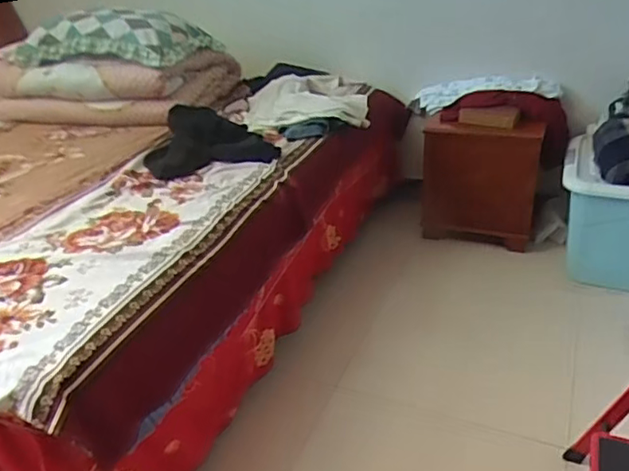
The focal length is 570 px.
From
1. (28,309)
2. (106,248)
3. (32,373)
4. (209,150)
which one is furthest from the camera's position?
(209,150)

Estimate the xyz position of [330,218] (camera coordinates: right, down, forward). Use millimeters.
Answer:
(53, -55, 1841)

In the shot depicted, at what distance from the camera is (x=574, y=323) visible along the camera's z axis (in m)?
1.857

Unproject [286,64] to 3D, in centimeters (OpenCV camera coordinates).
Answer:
(-11.6, -70.1, 233.4)

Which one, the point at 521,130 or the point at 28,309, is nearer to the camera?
the point at 28,309

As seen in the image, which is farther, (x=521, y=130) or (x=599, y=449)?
(x=521, y=130)

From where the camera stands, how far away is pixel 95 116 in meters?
2.025

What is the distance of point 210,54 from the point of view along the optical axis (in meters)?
2.021

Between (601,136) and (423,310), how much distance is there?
79.0 centimetres

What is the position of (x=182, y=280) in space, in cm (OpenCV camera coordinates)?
(-27.6, 9.4, 119.1)

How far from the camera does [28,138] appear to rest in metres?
1.952

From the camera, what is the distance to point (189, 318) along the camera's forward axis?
120.2cm

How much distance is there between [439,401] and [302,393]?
1.835 ft

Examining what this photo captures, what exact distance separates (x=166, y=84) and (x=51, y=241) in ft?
2.459

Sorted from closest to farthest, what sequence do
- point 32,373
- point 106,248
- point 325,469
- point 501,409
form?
point 32,373, point 106,248, point 325,469, point 501,409

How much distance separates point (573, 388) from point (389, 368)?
0.605 meters

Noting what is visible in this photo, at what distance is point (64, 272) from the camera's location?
3.948 ft

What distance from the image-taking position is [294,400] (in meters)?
1.522

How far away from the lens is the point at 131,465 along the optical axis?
1.069m

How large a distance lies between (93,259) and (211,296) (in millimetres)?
265

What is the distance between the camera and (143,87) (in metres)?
1.891

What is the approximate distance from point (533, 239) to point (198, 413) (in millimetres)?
1419

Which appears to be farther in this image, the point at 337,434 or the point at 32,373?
the point at 337,434
